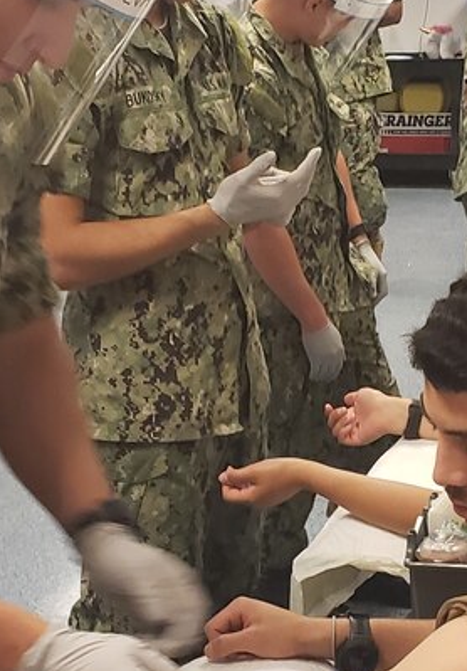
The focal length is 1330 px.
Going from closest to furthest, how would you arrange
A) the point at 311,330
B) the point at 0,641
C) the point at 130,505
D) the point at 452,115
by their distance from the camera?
1. the point at 0,641
2. the point at 130,505
3. the point at 311,330
4. the point at 452,115

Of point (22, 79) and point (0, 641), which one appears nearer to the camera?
point (0, 641)

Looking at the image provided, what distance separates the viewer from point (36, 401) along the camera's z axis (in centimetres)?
151

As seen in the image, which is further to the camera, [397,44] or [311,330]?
[397,44]

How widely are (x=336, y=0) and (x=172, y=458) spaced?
3.47ft

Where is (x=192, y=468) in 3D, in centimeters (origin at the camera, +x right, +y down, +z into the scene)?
(-7, 22, 225)

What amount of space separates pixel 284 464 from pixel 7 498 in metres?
1.90

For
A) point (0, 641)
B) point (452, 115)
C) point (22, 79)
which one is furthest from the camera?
point (452, 115)

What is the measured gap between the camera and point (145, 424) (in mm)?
2202

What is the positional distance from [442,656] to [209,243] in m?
1.28

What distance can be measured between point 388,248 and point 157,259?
4.75 meters

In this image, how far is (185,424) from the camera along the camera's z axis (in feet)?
7.25

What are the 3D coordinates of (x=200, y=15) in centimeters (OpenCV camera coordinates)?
(-6, -54, 230)

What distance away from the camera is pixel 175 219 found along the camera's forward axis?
2141 mm

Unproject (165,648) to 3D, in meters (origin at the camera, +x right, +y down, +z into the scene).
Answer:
(-0.07, 0.31, 1.33)

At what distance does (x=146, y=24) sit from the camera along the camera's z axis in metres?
2.17

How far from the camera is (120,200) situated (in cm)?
214

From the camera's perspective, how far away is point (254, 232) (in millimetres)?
2677

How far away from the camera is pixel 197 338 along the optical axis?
2253 mm

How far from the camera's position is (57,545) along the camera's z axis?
342 cm

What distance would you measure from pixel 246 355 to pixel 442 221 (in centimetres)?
545

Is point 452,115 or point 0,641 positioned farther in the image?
point 452,115

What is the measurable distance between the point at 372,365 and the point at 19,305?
1.73 m
